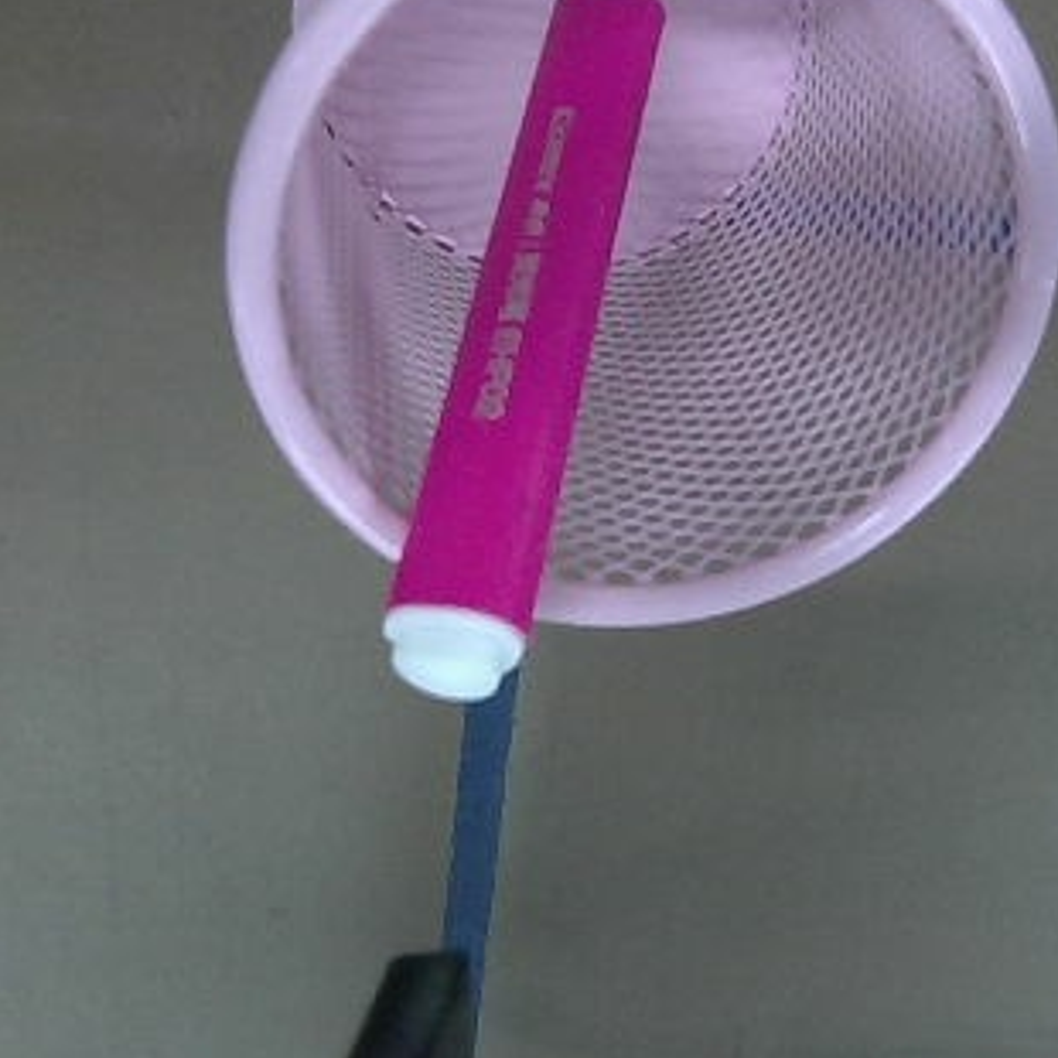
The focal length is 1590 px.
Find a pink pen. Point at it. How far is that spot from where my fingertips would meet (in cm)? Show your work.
Where the fingertips would meet: at (826, 1015), depth: about 16.0 cm
Pink pen: at (479, 537), depth: about 17.0 cm
Forward = object depth - fingertip depth = 17.0 - 16.0 = 1.0 cm
Right of the fingertips: about -3.6 cm
Down from the fingertips: about -4.8 cm
Total distance = sqrt(forward^2 + right^2 + down^2) = sqrt(1.0^2 + (-3.6)^2 + (-4.8)^2) = 6.1 cm
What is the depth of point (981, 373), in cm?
18.6
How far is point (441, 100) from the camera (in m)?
0.248
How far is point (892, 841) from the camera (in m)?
0.360
